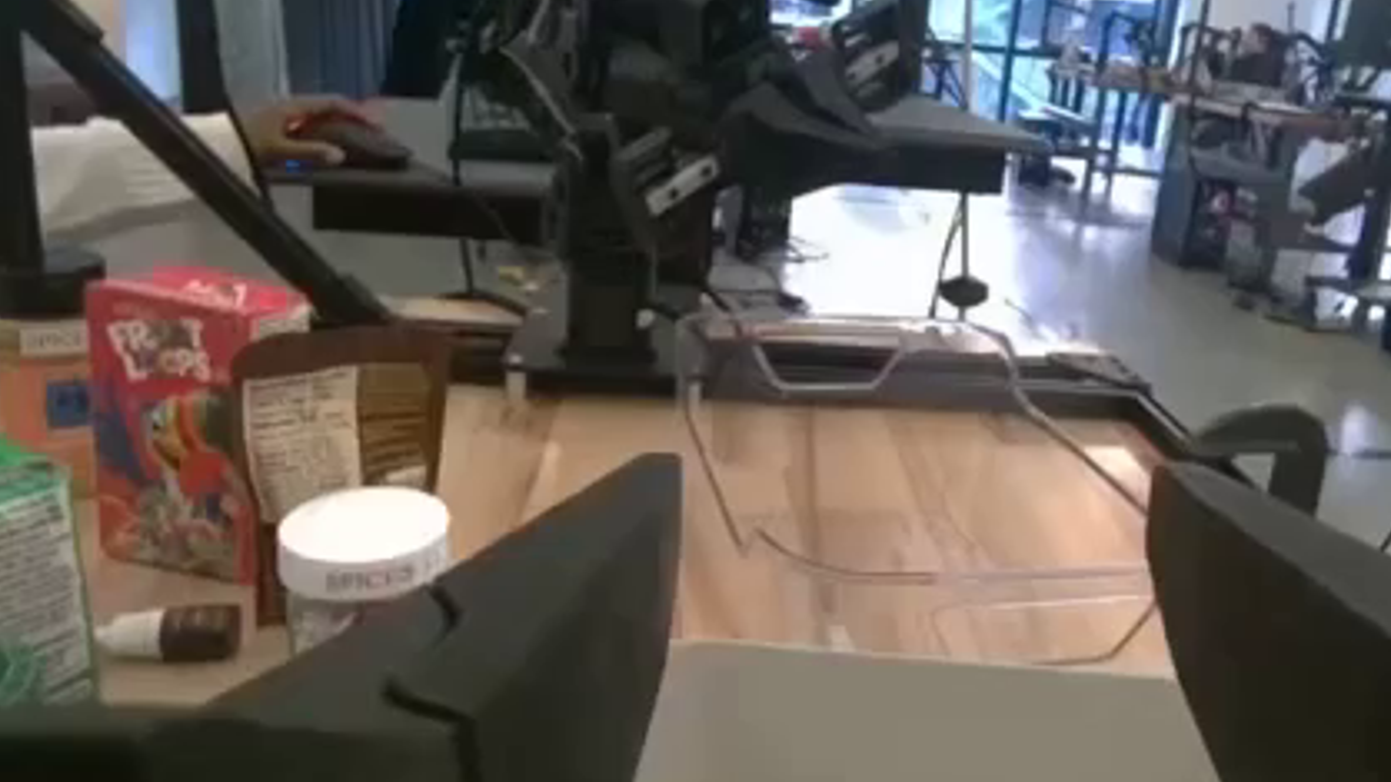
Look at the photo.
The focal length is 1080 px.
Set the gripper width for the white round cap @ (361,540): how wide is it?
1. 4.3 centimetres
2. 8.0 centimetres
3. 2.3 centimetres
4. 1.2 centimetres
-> 1
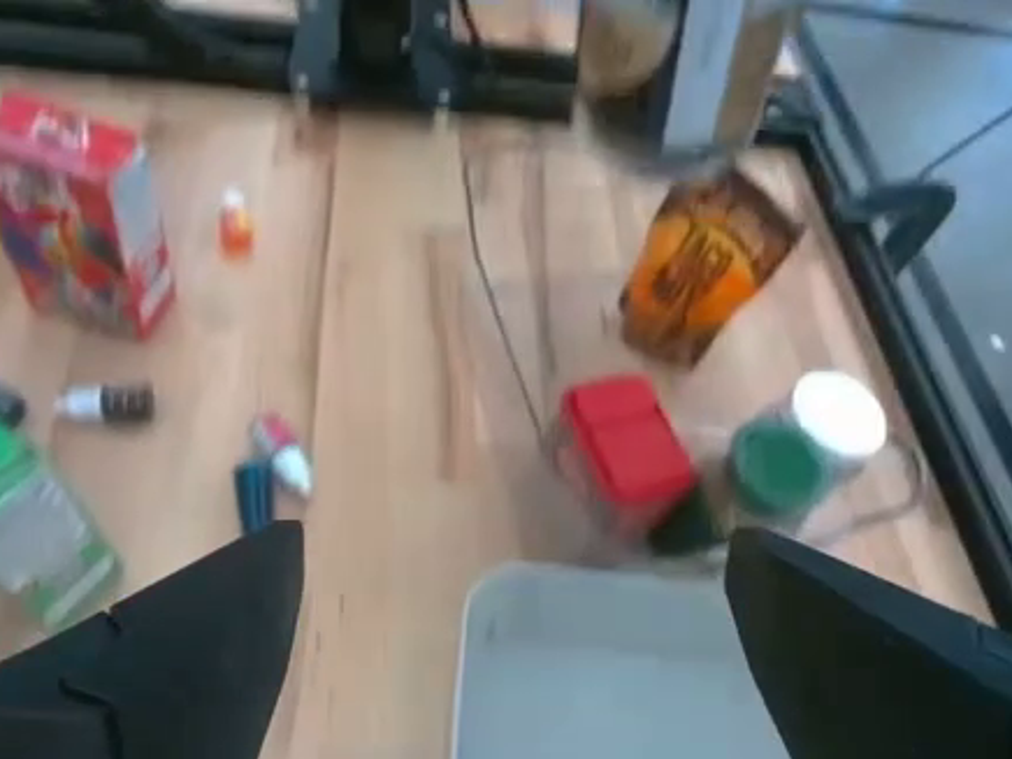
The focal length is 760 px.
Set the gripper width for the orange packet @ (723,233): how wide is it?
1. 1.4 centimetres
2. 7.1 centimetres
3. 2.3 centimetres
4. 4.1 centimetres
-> 2
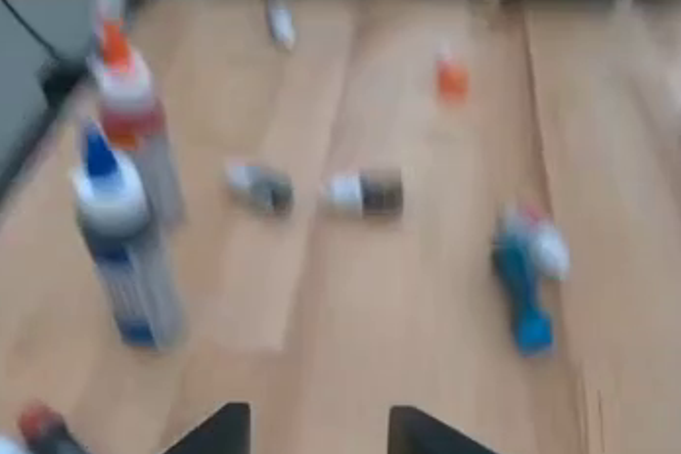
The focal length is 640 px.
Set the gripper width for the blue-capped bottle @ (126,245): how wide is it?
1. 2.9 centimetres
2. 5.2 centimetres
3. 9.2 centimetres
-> 1
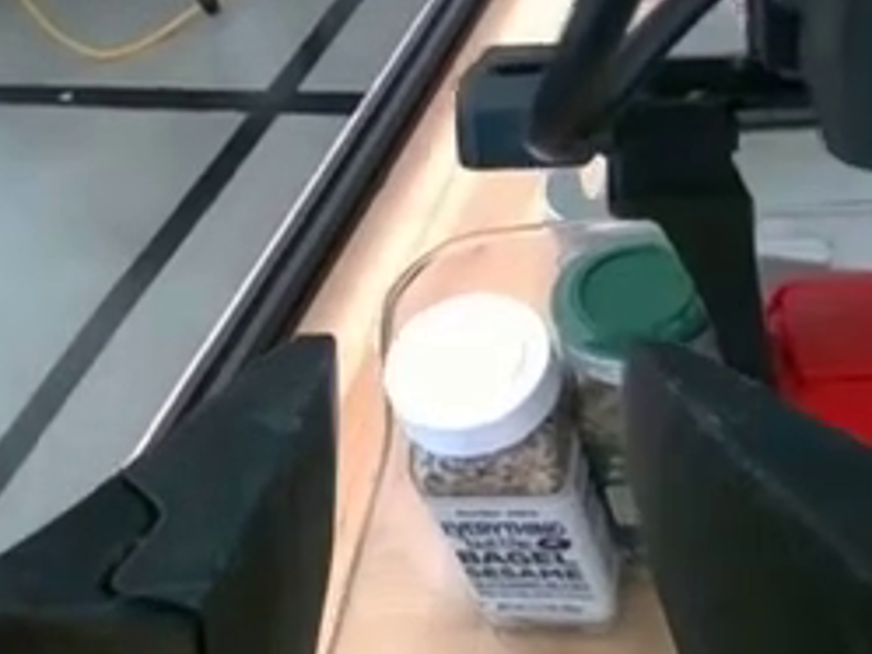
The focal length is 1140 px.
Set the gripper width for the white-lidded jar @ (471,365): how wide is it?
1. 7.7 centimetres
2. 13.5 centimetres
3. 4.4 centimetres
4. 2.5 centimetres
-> 3
